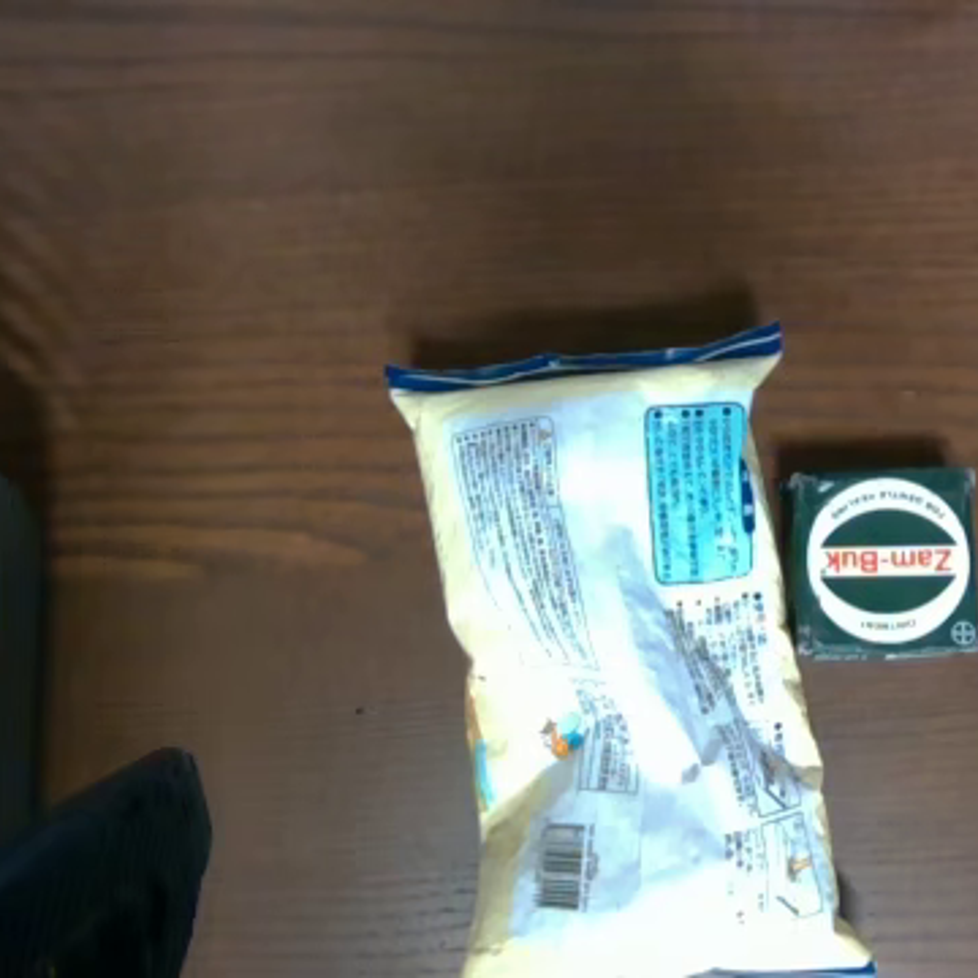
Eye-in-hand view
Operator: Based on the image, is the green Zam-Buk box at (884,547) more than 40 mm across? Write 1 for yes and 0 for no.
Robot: 1
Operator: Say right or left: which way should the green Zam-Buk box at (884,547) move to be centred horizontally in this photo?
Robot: left
